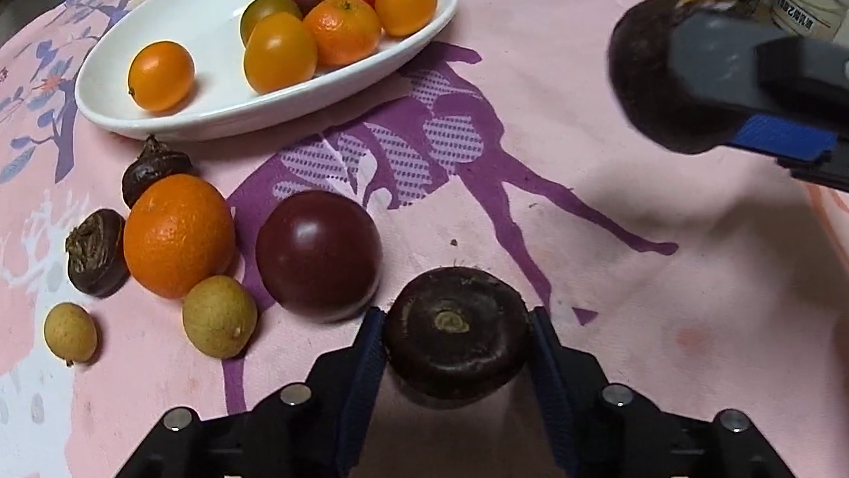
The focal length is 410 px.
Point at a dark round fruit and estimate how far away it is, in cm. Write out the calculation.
Location: (458, 342)
Edge pixels: (386, 353), (527, 317)
Size in pixels = √((527 - 386)² + (353 - 317)²) = 146 px
Real size ≈ 3.9 cm
Depth = focal length × real size / size in pixels = 410 × 3.9 / 146 = 11.0 cm
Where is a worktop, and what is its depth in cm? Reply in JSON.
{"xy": [658, 326], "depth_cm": 12.6}
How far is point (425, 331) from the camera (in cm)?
10.4
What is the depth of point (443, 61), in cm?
21.3
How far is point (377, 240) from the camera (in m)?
0.12
